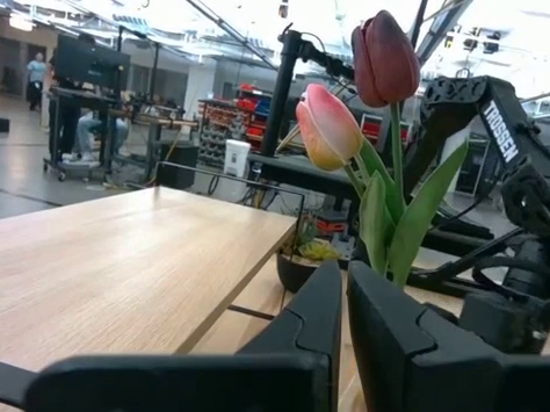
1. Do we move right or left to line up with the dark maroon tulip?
Horizontally, the dark maroon tulip is offset from the gripper to the right.
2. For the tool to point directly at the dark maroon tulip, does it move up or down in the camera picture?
Aiming the end effector at the dark maroon tulip requires, in the camera image, a move up.
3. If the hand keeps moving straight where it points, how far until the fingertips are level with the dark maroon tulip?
The approach depth from the fingertips to the dark maroon tulip is about 0.091 m.
